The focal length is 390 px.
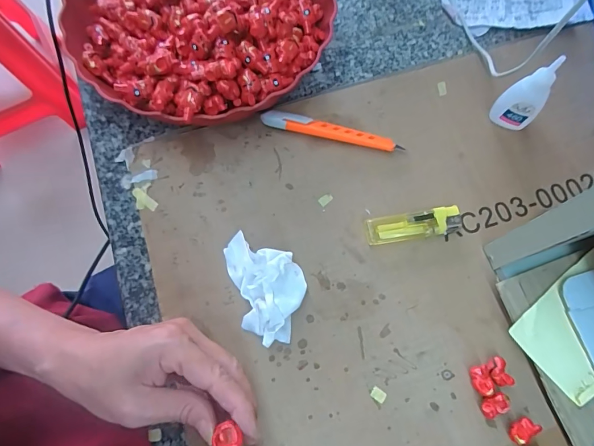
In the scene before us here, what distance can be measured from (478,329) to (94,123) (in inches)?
15.30

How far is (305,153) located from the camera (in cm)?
35.6

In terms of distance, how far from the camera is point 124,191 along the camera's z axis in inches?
13.75

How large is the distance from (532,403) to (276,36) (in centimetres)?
35.9

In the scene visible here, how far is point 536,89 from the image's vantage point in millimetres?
319

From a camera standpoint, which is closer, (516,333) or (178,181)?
(516,333)

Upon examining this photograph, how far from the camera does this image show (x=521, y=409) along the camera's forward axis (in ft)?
0.95

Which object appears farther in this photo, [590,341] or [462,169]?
[462,169]

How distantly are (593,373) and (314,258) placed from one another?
22.0 cm

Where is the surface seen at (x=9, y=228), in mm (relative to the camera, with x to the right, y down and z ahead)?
(-854, 18, 1155)

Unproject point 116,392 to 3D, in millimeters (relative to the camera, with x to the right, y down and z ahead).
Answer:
(-106, 99, 227)

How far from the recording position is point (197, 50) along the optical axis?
1.034 ft

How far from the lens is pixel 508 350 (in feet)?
0.99

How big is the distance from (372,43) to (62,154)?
3.475ft

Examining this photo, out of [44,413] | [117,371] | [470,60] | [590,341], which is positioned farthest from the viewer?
[470,60]

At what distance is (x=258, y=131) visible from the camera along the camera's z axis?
359 mm

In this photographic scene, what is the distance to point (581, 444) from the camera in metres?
0.27

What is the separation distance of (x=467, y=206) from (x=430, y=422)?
0.584 ft

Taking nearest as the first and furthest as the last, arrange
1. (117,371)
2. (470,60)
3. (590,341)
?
(117,371) < (590,341) < (470,60)

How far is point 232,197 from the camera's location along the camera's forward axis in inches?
13.46

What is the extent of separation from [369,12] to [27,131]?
1097mm

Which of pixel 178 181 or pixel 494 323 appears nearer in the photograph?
pixel 494 323

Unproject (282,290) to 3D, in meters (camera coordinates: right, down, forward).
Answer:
(-0.011, 0.052, 0.297)
